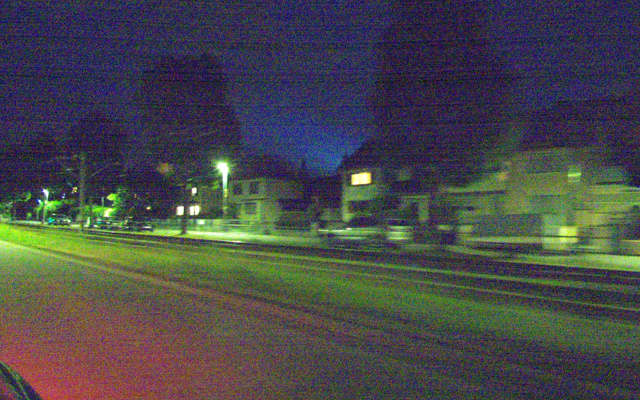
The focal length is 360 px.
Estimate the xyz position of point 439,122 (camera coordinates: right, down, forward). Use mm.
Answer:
(4554, -2883, 14115)

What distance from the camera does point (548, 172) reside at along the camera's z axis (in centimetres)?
2457

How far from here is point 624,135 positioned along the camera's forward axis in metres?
40.5

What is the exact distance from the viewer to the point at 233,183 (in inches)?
1954

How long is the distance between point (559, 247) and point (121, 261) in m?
12.8

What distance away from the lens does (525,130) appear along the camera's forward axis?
13.7 meters

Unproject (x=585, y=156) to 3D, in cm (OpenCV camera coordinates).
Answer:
(1657, -266, 2327)

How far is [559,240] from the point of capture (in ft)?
39.5

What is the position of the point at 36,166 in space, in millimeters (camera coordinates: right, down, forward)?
(-40616, -4587, 50347)

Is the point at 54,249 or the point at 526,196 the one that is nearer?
the point at 54,249

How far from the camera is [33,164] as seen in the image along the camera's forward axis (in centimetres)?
4990

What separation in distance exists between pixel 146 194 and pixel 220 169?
100ft

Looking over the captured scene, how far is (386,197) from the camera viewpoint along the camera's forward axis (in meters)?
29.3

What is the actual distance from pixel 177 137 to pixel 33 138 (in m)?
42.2

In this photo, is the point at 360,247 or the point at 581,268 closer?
the point at 581,268

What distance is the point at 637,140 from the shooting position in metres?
41.2

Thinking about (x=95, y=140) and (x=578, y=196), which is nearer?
(x=578, y=196)

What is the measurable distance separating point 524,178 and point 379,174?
11.8 m

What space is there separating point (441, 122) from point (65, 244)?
15259 mm

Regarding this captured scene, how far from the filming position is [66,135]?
127 feet

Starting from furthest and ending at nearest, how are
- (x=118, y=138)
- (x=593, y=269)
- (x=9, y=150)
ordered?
1. (x=9, y=150)
2. (x=118, y=138)
3. (x=593, y=269)

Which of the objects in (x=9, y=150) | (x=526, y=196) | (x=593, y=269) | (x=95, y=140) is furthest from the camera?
(x=9, y=150)

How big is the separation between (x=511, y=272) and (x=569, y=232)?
3.30 metres
